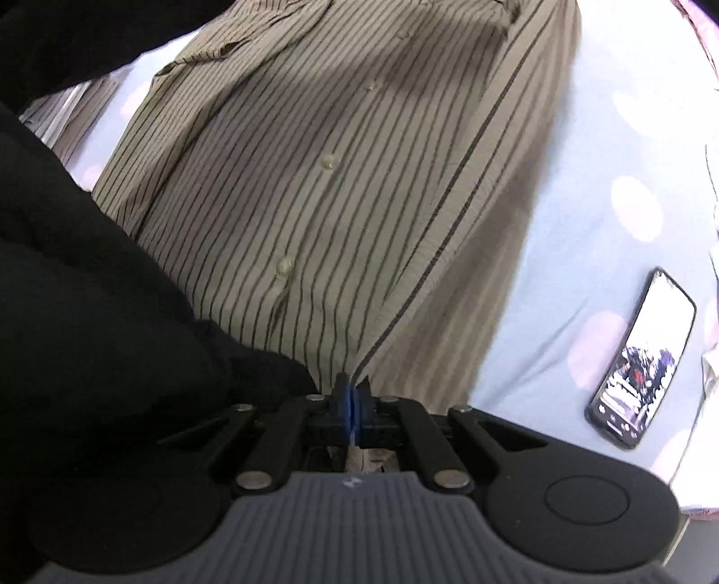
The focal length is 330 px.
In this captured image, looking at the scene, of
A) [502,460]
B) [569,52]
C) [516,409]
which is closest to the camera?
[502,460]

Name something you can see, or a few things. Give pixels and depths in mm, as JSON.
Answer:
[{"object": "dotted bedsheet", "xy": [584, 216], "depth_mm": 232}]

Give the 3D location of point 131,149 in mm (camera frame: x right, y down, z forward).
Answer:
(-269, -185, 302)

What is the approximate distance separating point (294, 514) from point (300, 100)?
0.334 m

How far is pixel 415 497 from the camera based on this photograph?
0.052 meters

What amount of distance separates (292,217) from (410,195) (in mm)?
92

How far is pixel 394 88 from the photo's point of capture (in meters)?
0.270

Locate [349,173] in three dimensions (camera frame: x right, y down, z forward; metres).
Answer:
(-0.007, -0.104, 0.252)

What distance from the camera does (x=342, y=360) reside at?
23.5cm

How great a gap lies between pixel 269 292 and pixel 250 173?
0.111 meters

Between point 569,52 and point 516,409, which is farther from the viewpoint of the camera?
point 569,52

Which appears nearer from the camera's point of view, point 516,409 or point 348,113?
point 516,409

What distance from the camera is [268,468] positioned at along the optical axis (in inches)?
2.35

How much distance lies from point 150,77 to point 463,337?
0.531m

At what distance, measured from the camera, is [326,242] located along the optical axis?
24.5 cm

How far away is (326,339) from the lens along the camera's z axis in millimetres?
237

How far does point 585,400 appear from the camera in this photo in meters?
0.212

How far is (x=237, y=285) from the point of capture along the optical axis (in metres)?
0.254
